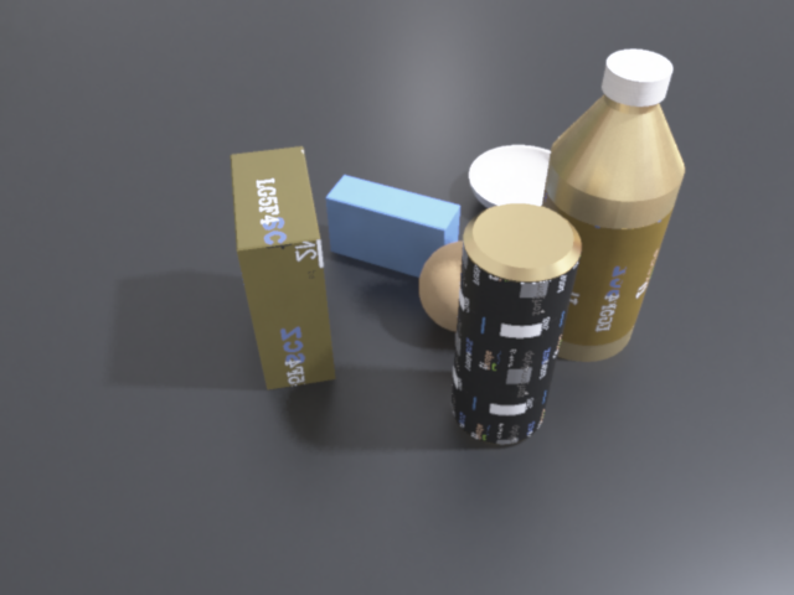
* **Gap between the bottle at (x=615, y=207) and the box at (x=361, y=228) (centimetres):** 6 centimeters
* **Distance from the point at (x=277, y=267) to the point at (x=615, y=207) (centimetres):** 17 centimeters
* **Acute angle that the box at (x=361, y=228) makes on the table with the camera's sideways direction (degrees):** 24°
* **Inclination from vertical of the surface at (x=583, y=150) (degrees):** 31°
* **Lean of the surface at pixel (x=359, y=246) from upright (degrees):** 0°
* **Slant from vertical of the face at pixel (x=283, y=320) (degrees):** 0°
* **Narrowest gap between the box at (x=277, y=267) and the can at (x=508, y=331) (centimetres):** 7 centimeters
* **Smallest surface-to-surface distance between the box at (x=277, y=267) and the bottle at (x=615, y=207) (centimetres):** 12 centimeters
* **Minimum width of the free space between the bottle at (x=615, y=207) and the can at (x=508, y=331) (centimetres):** 3 centimeters
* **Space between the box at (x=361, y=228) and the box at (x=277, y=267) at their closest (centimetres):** 3 centimeters
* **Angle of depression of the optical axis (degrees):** 46°
